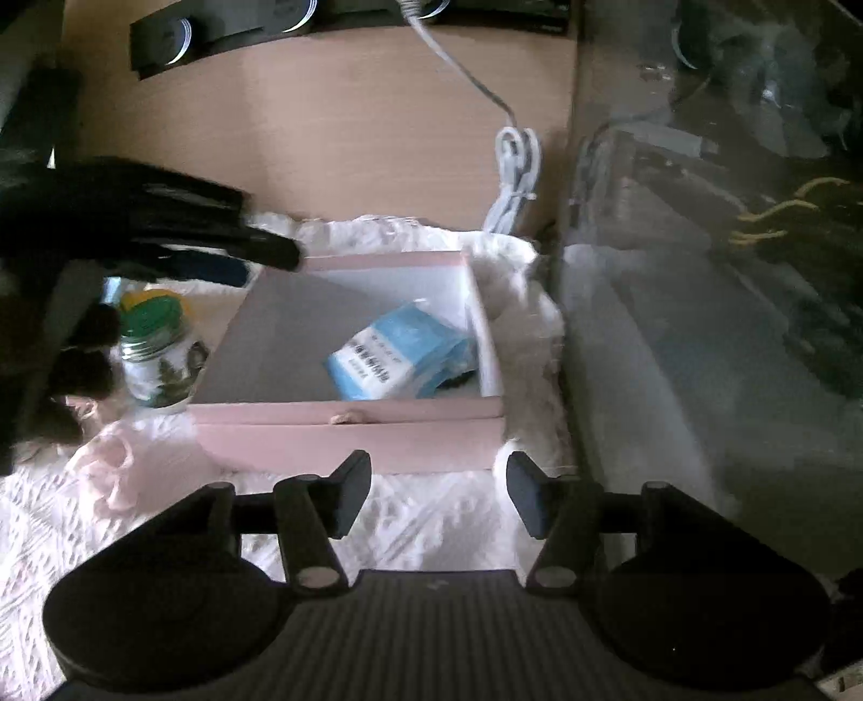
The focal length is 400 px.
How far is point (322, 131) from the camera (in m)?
0.357
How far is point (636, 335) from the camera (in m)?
0.194
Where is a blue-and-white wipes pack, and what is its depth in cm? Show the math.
Location: (399, 350)
Opposite edges: (339, 393), (456, 328)
Size in pixels = √((456 − 339)² + (393 − 328)²) = 134 px
Physical size ≈ 9.9 cm
Depth = focal length × physical size ÷ size in pixels = 400 × 9.9 ÷ 134 = 29.6 cm
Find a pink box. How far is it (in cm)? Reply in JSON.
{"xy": [350, 431], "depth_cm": 22.7}
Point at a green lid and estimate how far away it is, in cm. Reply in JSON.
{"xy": [153, 317], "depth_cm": 26.1}
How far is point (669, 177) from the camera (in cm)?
18.4
